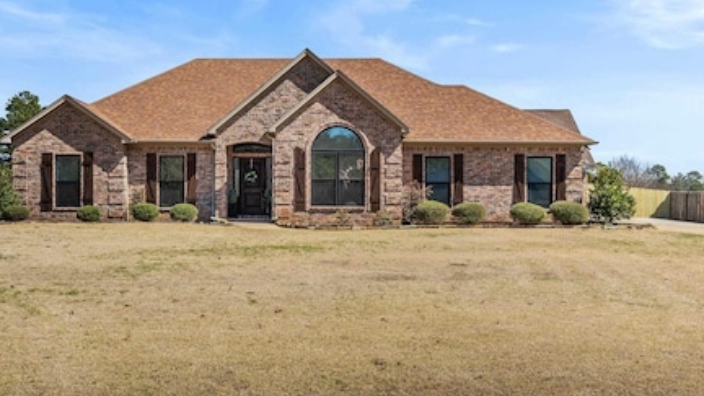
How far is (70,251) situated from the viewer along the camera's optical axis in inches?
674

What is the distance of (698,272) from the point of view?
51.0ft

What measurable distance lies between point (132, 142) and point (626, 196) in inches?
753

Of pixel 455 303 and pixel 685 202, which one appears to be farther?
pixel 685 202

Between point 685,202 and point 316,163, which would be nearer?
point 316,163

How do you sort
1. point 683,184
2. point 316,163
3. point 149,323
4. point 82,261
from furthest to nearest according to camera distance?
point 683,184 → point 316,163 → point 82,261 → point 149,323

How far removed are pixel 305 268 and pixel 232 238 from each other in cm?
630

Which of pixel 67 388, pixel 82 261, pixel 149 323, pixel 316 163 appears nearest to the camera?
pixel 67 388

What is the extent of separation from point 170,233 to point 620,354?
1608 centimetres

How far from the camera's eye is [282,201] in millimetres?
25274

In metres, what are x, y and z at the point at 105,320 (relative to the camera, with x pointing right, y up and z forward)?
(-3.36, -1.66, 9.43)

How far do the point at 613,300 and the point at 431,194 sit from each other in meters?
15.5

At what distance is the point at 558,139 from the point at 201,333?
2153 cm

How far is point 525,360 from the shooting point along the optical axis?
313 inches

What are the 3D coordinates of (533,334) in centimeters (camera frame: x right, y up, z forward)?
(231, -174, 921)

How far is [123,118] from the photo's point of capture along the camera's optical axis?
1090 inches

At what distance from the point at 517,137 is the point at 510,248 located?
929 centimetres

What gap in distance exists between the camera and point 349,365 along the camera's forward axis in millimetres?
7556

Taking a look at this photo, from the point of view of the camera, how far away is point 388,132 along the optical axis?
2554 cm

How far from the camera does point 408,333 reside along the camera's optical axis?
9.10 m

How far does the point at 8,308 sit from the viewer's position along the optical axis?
10050 millimetres

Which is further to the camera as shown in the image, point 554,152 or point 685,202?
point 685,202

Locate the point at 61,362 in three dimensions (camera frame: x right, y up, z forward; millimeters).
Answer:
(-3114, -1761, 7407)
